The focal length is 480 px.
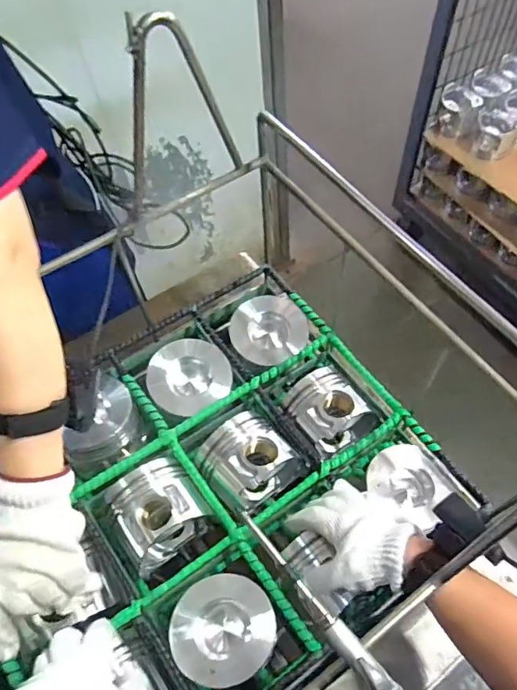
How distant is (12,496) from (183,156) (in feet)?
3.225

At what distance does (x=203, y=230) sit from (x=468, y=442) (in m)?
0.941

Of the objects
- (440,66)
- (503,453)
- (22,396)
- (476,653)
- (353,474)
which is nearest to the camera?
(476,653)

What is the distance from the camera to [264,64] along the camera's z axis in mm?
1214

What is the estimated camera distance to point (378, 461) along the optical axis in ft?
1.889

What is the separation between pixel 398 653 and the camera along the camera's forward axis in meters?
0.491

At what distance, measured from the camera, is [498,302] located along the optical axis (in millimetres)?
1487

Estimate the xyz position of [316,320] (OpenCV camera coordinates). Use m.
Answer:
(0.084, -0.029, 0.692)

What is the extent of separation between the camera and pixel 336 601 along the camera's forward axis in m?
0.480

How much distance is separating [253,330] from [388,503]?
0.313 metres

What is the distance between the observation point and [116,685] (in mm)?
388

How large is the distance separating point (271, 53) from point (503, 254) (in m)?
0.829

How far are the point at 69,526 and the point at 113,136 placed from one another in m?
0.993

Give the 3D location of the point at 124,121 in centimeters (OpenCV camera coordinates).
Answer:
(-29.3, -48.4, 121.3)

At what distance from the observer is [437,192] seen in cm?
157.5

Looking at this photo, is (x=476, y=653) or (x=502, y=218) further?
(x=502, y=218)

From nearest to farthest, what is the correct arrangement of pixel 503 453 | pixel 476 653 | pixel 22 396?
1. pixel 476 653
2. pixel 22 396
3. pixel 503 453

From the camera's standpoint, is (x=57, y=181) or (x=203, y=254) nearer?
(x=57, y=181)

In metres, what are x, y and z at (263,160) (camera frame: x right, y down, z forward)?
(0.010, -0.214, 0.626)

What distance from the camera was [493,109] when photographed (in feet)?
4.727

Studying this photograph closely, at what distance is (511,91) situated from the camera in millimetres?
1498

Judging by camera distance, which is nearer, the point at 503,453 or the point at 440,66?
the point at 503,453

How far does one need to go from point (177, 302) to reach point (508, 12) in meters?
1.351
